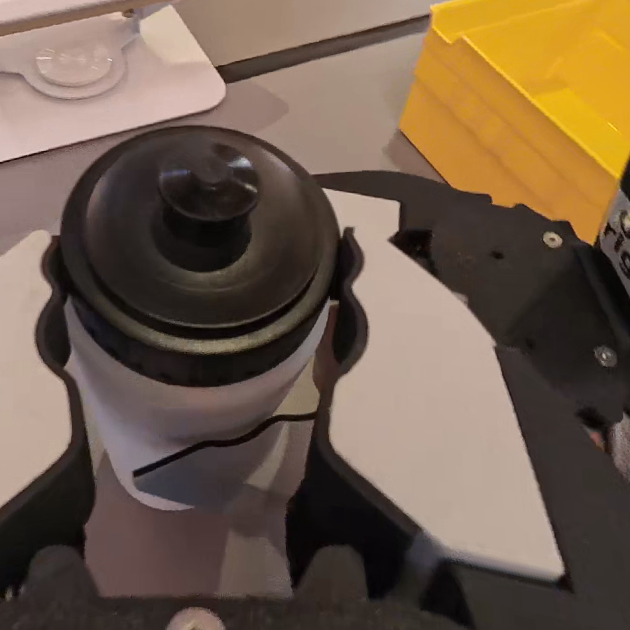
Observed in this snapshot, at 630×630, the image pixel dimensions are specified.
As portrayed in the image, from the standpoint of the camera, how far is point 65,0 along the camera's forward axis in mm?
252

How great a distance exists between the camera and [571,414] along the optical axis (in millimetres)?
88

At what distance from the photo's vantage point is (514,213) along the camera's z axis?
0.197m

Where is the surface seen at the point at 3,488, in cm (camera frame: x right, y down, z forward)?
(-3.9, 2.2, 6.2)

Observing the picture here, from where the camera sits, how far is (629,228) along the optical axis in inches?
6.54

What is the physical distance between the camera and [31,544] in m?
0.064

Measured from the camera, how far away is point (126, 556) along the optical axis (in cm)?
26.3

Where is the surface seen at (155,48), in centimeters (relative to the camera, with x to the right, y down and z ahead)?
(-14.4, -23.7, 43.7)

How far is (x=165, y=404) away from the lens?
121 millimetres

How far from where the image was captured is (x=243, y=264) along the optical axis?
11.2 cm

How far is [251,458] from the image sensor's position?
0.483 feet
